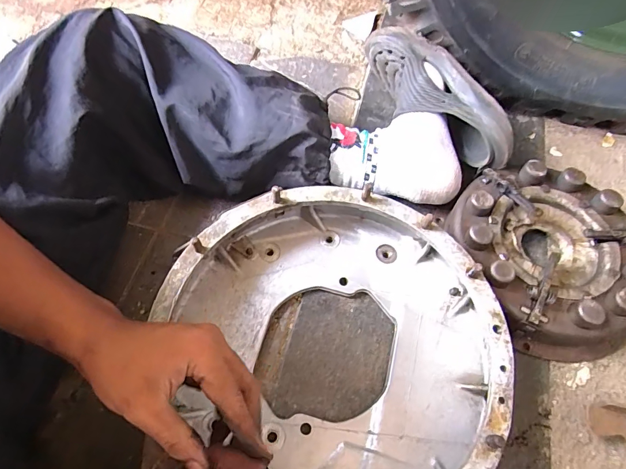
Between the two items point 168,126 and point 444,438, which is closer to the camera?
point 444,438

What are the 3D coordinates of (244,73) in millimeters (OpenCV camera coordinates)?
(-87, -203, 499)

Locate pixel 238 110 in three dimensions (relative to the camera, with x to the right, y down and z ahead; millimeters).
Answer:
(-90, -150, 480)

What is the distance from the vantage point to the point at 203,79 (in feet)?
1.608

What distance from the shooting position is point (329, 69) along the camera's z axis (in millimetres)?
698

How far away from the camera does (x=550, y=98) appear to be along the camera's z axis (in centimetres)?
55.2

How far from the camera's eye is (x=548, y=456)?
15.91 inches

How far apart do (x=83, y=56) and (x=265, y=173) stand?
0.235 meters

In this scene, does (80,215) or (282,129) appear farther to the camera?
(282,129)

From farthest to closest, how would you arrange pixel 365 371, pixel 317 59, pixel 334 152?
pixel 317 59 > pixel 334 152 > pixel 365 371

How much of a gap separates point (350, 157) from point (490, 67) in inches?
9.54

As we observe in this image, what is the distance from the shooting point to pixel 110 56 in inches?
17.86

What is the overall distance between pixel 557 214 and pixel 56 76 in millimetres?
608

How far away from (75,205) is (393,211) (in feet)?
1.119

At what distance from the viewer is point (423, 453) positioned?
1.264 feet

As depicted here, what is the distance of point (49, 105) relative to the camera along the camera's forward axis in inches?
16.41

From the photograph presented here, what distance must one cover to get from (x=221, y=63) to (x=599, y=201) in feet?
1.649

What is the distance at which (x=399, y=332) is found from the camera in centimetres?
45.1

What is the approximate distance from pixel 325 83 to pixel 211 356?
547 millimetres

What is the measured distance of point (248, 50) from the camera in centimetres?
72.3

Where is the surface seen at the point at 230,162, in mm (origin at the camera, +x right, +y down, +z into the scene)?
(-101, -88, 488)

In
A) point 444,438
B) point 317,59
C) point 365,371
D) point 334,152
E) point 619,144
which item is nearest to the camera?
point 444,438
